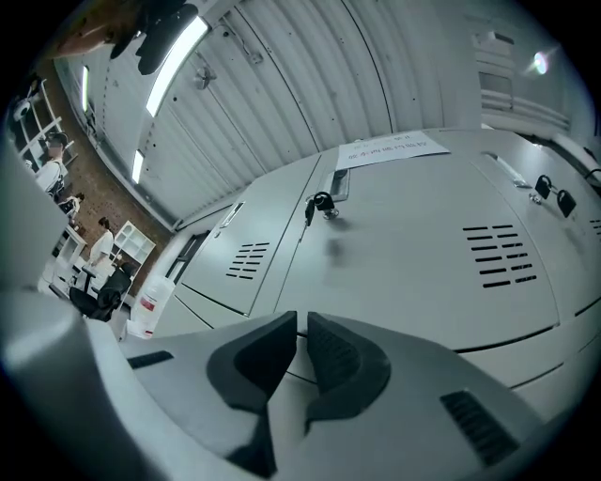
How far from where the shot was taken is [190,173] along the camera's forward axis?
196.3cm

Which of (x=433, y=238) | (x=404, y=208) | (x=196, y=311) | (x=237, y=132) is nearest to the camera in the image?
(x=433, y=238)

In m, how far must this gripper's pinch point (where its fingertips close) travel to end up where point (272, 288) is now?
0.048

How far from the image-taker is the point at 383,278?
10.4 centimetres

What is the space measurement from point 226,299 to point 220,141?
6.786 ft

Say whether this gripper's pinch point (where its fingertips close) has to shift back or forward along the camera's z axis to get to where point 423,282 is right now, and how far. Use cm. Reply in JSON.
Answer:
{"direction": "back", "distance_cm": 2.1}

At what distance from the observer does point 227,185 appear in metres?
2.046

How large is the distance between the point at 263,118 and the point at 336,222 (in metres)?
1.648

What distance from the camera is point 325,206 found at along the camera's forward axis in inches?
6.33

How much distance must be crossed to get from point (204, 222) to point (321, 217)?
323.2 cm

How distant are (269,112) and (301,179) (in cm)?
143.4

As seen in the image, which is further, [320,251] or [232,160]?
[232,160]

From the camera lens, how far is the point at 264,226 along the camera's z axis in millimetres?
242

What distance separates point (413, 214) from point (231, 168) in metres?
2.224

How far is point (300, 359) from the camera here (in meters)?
0.092

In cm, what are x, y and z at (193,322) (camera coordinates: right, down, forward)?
(-16.4, 12.3, 16.6)

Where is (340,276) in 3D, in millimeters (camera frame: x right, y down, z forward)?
(34, 32, 123)

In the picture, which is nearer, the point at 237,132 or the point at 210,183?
the point at 237,132

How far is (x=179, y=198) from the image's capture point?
2.632 metres

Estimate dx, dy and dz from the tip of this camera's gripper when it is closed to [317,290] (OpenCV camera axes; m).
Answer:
(0.021, -0.008, 0.018)

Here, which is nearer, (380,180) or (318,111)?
(380,180)

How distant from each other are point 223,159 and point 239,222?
1960 mm

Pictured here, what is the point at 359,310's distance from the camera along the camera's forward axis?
0.098 m

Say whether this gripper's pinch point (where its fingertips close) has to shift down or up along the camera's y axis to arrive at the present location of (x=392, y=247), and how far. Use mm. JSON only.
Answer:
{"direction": "up", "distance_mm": 47}

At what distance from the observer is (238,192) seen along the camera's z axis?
1980 mm

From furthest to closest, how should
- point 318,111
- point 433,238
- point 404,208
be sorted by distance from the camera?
point 318,111
point 404,208
point 433,238

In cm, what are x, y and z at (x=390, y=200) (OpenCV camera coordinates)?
(10.6, -4.9, 15.3)
